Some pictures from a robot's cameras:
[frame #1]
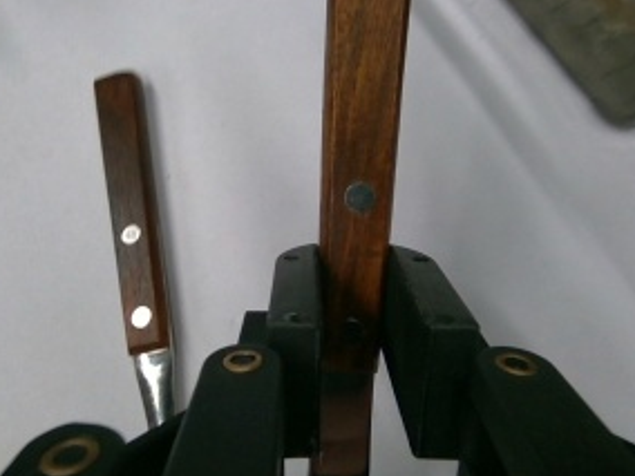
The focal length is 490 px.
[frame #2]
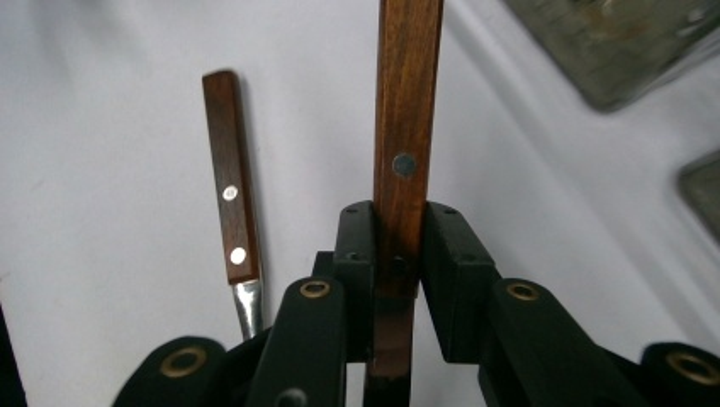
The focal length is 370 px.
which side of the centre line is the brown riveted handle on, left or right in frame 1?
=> left
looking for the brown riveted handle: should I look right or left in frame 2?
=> left
